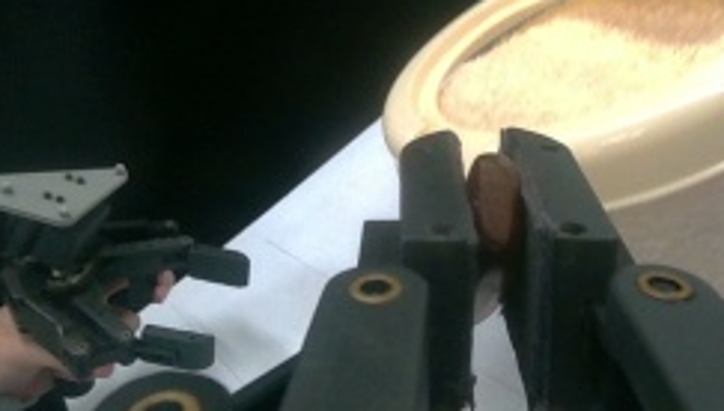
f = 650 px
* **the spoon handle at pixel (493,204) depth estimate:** 9.5 cm.
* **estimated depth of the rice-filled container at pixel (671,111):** 18.1 cm.
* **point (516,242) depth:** 9.1 cm.
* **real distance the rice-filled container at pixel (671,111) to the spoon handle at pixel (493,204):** 11.5 cm.
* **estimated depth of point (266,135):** 130.3 cm.
